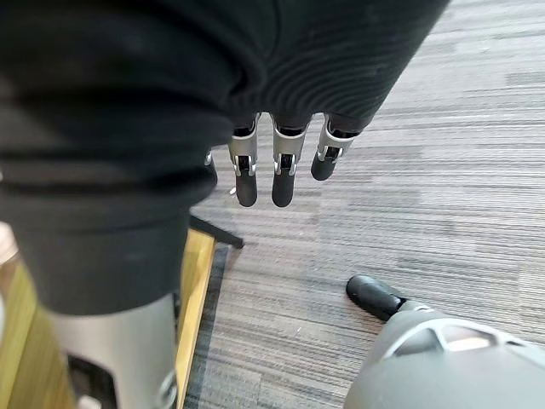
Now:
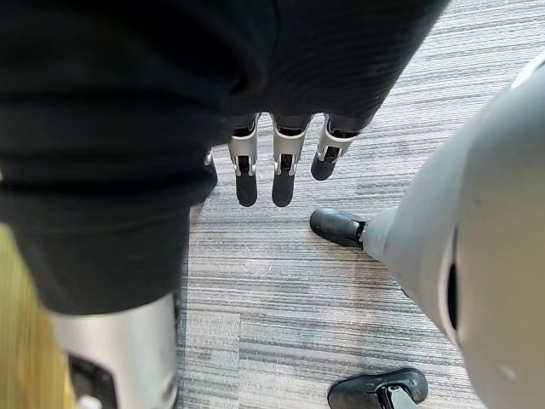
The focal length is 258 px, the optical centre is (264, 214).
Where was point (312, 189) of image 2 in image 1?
[351, 254]
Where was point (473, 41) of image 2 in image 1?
[523, 135]
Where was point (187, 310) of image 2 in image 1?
[207, 359]
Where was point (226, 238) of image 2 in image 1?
[258, 289]
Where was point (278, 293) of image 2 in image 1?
[305, 358]
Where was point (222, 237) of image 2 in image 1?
[254, 288]
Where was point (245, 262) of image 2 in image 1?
[274, 318]
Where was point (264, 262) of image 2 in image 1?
[293, 322]
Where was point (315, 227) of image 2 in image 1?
[351, 294]
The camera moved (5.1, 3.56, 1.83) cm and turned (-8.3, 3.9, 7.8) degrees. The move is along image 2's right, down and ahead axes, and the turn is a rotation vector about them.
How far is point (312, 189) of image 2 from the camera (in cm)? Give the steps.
Same point in image 1: (351, 254)
Lens distortion: small
With the camera's turn undone = (351, 254) rotated by (8.3, -3.9, -7.8) degrees = (333, 205)
Shift in x = 333 - 312 = 21 px
Pixels from centre = 333 - 264 = 69 px
Depth = (focal length * move right - pixels from centre * move ahead) / shift = (258 * 5.1 - 69 * 1.83) / 21 = (1315.8 - 126.27) / 21 = 1189.53 / 21 = 56.6 cm
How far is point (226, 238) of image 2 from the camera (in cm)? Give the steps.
Same point in image 1: (258, 289)
Lens distortion: small
With the camera's turn undone = (258, 289) rotated by (8.3, -3.9, -7.8) degrees = (248, 251)
Shift in x = 248 - 226 = 22 px
Pixels from centre = 248 - 264 = -16 px
Depth = (focal length * move right - pixels from centre * move ahead) / shift = (258 * 5.1 - (-16) * 1.83) / 22 = (1315.8 - (-29.28)) / 22 = 1345.08 / 22 = 61.1 cm
